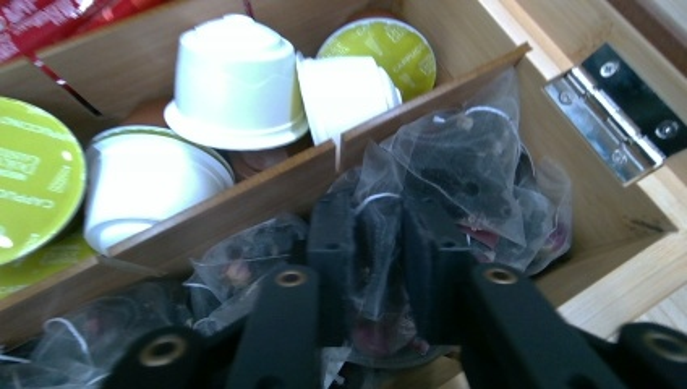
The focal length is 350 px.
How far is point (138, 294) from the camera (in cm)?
9.6
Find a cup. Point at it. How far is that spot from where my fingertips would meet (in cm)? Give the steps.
Where the fingertips would meet: pixel (370, 215), depth ≈ 11.2 cm
Cup: pixel (235, 109), depth ≈ 11.3 cm
Ahead = object depth − fingertip depth = 11.3 − 11.2 = 0.1 cm
Right of the fingertips ≈ -4.3 cm
Down from the fingertips ≈ -3.4 cm
Total distance = √(ahead² + right² + down²) = √(0.1² + (-4.3)² + (-3.4)²) = 5.5 cm
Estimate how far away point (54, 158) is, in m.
0.11
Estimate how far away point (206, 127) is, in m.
0.12
